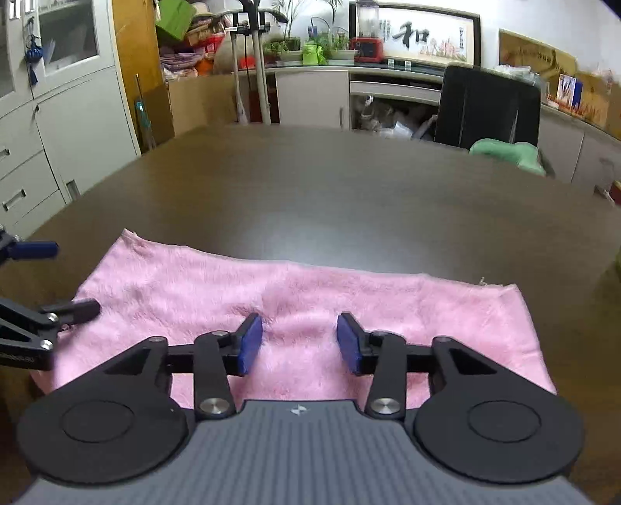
Measured from the camera, the point at (340, 51) is 128.6cm away.
Comparing how far the towel near (311, 295) and the point at (99, 185) are from the camera, the farther is the point at (99, 185).
A straight line from the point at (279, 16) to the towel near (311, 295) would be 154.2cm long.
Weighing the point at (189, 28) against the point at (228, 302) for camera distance, the nearer is the point at (228, 302).
